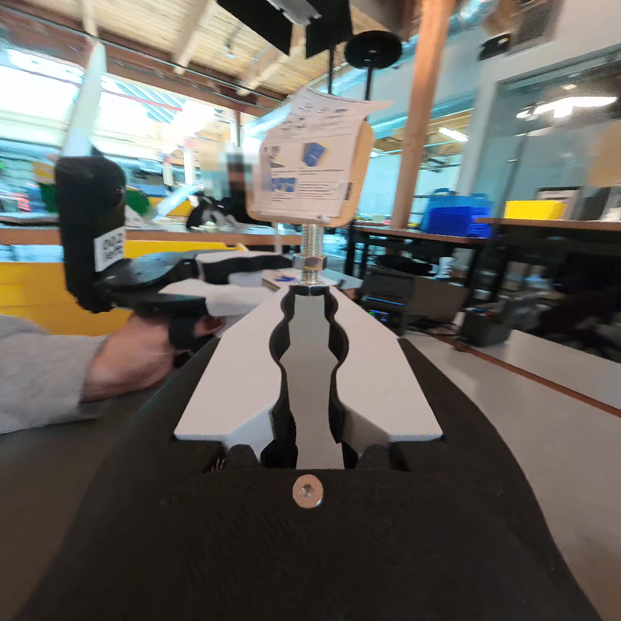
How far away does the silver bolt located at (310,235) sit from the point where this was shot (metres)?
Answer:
0.132 metres
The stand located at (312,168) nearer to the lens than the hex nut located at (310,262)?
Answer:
no
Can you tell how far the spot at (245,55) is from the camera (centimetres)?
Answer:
469.0 centimetres
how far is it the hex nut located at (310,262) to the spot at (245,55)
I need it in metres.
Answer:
6.553 metres
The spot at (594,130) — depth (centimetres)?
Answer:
255.1 centimetres
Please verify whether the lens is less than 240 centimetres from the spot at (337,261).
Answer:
no
